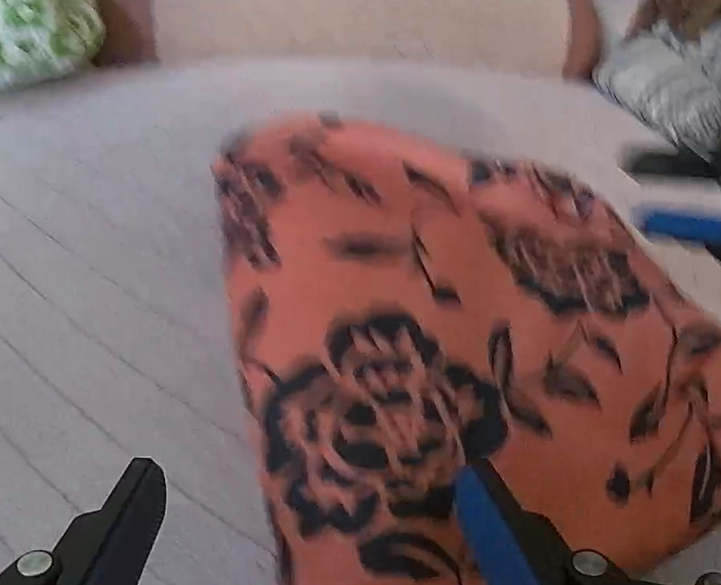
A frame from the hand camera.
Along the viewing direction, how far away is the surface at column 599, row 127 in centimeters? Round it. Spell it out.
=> Fifty-six centimetres.
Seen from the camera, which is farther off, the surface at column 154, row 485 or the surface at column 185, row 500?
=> The surface at column 185, row 500.
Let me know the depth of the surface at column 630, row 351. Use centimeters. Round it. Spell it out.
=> Seventeen centimetres.
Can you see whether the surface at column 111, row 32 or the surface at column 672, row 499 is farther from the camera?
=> The surface at column 111, row 32.
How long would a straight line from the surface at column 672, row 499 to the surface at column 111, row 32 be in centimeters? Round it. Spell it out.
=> Sixty-nine centimetres.
